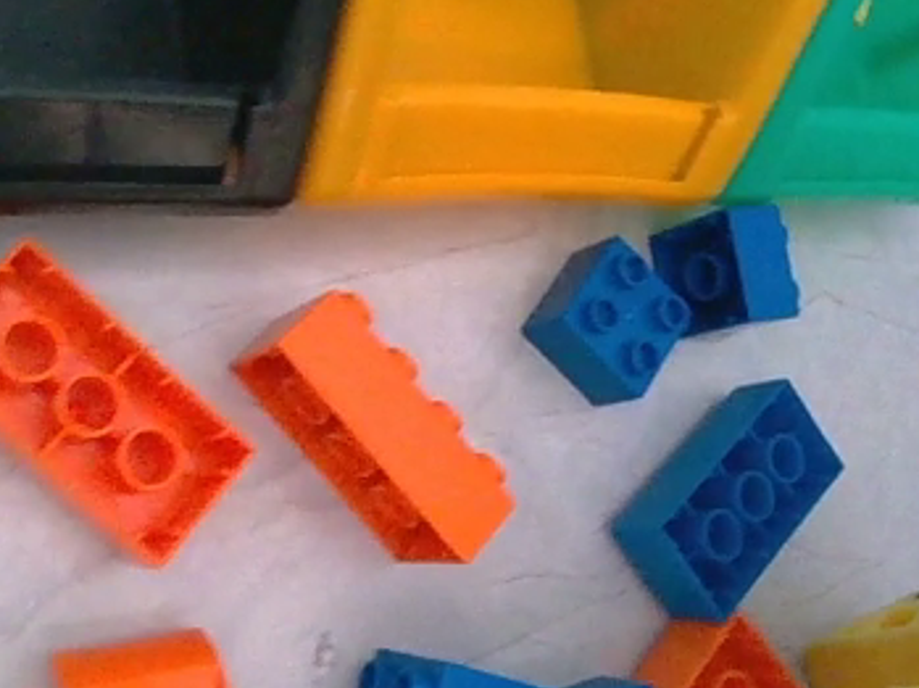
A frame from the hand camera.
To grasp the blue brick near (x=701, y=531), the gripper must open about 3.6 centimetres.
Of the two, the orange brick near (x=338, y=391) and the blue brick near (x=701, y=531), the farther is the blue brick.
